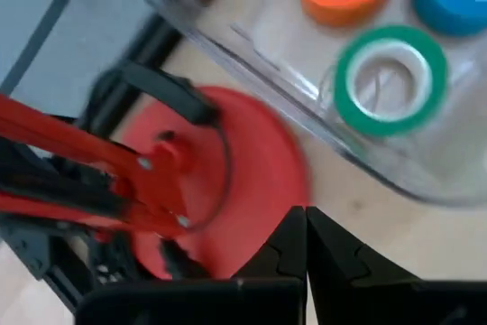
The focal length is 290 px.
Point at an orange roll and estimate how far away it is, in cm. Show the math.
Position in the image: (334, 13)
Endpoints: (307, 13), (375, 13)
Apparent span = 375 − 307 = 68 px
Physical span ≈ 4.3 cm
Distance = focal length × physical span / apparent span = 290 × 4.3 / 68 = 18.3 cm
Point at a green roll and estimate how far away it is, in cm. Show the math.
Position in the image: (400, 43)
Endpoints: (334, 81), (446, 81)
Apparent span = 446 − 334 = 112 px
Physical span ≈ 5.8 cm
Distance = focal length × physical span / apparent span = 290 × 5.8 / 112 = 15.0 cm
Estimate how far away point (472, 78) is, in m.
0.175
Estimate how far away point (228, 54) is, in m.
0.209
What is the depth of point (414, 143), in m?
0.186
